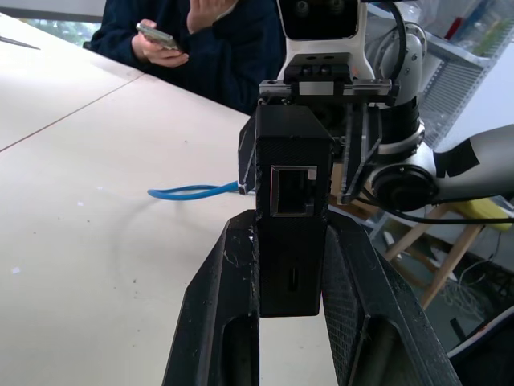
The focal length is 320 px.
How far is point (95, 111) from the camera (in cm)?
47.3
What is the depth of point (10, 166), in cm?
31.0
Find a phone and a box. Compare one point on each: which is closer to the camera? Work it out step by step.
Phone: pixel (161, 36), depth ≈ 58.9 cm
Box: pixel (291, 240), depth ≈ 8.9 cm
Compare the depths: 8.9 < 58.9
Answer: box
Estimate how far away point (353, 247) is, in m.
0.074
